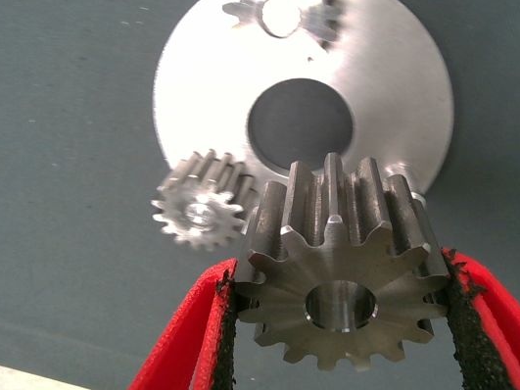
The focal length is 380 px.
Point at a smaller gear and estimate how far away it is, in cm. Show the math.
Location: (206, 194)
Edge pixels: (187, 241), (218, 159)
Span in the image = sqrt((218 - 187)**2 + (241 - 159)**2) = 88 px
True span ~ 4.1 cm
Distance from the camera = focal length * true span / span in the image = 380 * 4.1 / 88 = 17.7 cm
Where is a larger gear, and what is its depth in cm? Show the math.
Location: (340, 273)
Edge pixels: (240, 261), (443, 261)
Span in the image = 443 - 240 = 203 px
True span ~ 4.5 cm
Distance from the camera = focal length * true span / span in the image = 380 * 4.5 / 203 = 8.4 cm
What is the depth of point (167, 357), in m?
0.065
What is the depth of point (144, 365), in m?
0.062
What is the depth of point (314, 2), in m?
0.127
